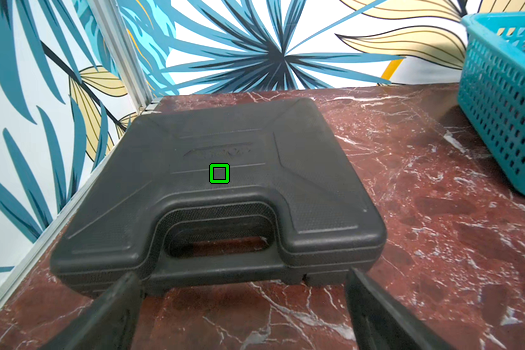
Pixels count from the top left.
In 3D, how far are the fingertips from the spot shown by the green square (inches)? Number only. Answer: 3.8
